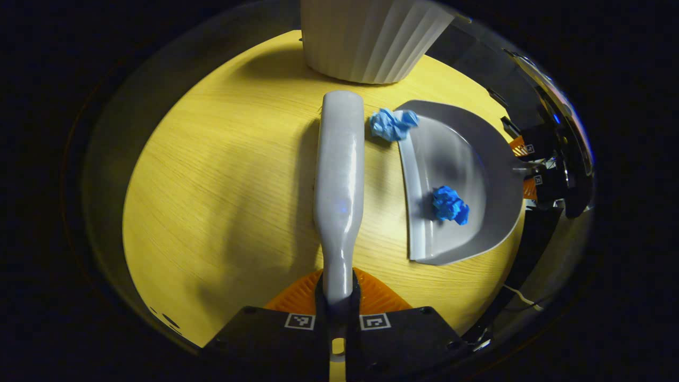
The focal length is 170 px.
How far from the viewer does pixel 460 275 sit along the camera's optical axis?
15.4cm

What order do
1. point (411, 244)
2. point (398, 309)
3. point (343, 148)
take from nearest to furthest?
point (398, 309) → point (343, 148) → point (411, 244)

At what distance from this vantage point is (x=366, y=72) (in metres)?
0.169

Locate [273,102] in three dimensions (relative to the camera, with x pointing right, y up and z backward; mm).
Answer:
(-84, 128, -177)

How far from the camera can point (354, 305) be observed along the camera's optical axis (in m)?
0.076

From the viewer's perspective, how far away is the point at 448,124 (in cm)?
19.2

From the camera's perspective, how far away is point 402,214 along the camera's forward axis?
161 mm

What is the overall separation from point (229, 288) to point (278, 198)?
12.5 cm

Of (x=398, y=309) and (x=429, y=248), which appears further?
(x=429, y=248)

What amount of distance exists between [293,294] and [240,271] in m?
0.083

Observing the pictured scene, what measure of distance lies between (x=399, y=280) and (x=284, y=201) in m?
0.147

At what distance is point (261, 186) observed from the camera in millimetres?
149

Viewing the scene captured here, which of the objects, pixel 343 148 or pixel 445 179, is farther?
pixel 445 179

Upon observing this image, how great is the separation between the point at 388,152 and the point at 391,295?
0.153m

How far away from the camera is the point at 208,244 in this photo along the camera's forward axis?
13.0cm

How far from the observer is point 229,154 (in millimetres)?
156

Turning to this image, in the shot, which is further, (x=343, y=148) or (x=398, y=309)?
(x=343, y=148)

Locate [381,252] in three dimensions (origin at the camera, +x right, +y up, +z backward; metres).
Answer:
(0.041, -0.067, -0.151)

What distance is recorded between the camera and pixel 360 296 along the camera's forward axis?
83mm

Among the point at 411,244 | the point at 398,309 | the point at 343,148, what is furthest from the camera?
the point at 411,244

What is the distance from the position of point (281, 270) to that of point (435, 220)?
0.550ft

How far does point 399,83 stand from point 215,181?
303 mm

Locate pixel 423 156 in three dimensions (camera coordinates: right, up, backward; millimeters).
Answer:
(99, 47, -179)
